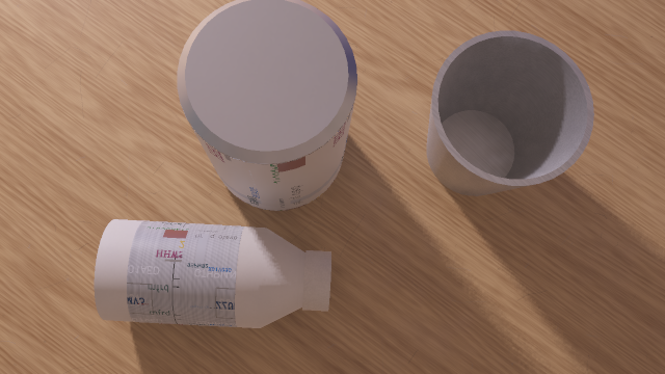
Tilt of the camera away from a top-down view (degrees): 13 degrees
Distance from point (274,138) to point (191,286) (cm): 9.1cm
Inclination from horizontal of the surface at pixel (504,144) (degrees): 0 degrees
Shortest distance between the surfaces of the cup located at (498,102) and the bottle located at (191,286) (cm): 7.1cm
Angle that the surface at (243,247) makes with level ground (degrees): 28 degrees
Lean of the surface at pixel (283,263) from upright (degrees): 56 degrees
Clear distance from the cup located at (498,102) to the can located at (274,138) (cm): 3.6cm
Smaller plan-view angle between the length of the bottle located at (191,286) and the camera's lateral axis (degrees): 3 degrees
